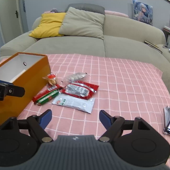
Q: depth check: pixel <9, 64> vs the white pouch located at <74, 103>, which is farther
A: pixel <9, 64>
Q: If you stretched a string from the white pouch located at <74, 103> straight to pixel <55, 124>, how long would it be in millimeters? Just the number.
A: 95
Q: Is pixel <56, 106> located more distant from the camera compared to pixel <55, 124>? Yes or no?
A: yes
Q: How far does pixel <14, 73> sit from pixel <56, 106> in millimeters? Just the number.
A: 321
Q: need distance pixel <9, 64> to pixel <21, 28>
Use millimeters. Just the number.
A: 2823
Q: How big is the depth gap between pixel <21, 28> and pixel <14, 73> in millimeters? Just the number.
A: 1714
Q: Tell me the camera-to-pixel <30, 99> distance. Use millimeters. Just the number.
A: 322
